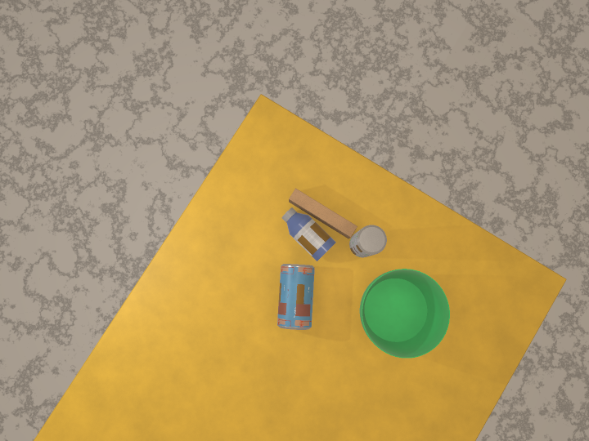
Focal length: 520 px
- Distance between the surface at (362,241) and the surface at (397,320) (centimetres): 21.1
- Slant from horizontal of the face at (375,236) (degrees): 0
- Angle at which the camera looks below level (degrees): 84
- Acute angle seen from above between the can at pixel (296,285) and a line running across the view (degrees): 87
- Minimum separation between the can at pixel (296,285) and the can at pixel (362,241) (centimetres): 8.2
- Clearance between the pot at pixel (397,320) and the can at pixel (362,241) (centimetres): 3.9
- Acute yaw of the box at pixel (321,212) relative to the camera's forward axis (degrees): 58
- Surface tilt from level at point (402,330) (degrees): 0
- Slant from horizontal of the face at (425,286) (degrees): 77
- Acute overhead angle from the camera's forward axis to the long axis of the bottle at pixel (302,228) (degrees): 45
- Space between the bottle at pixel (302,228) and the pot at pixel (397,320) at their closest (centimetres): 10.0
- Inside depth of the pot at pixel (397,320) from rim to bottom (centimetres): 9.2
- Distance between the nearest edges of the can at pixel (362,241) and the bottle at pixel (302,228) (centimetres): 2.9
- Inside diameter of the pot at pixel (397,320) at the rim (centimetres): 15.6
